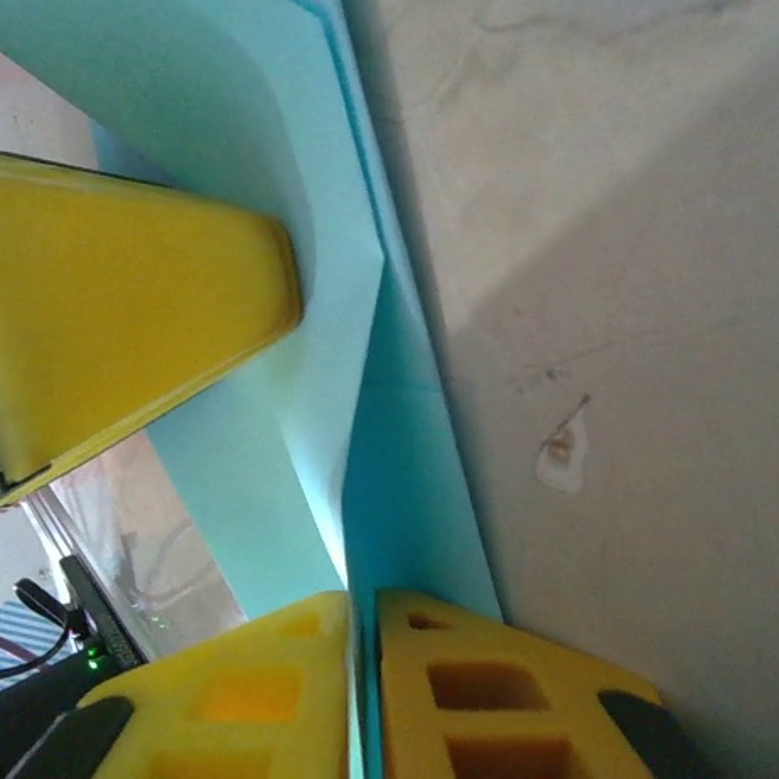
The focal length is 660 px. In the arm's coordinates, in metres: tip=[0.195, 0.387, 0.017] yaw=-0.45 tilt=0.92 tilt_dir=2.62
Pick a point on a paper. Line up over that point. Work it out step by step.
Paper: pixel (403, 459)
Going straight down, the gripper lands at: (402, 604)
Gap right in the picture ≈ 0.004 m
Gap up in the picture ≈ 0.029 m
Picture right, in the arm's axes = (cos(yaw), sin(yaw)) = (cos(-0.45), sin(-0.45)) = (0.900, -0.435)
Picture up, in the arm's axes = (-sin(yaw), cos(yaw)) = (0.435, 0.900)
Move = gap right × picture right + gap up × picture up = 0.004 × (0.900, -0.435) + 0.029 × (0.435, 0.900) = (0.016, 0.024) m
Goal = tip + move = (0.195, 0.387) + (0.016, 0.024) = (0.211, 0.411) m
Distance to move = √(0.016² + 0.024²) = 0.029 m
Lined up to begin with (within 0.02 m)? 0.029 ≥ 0.02, so no
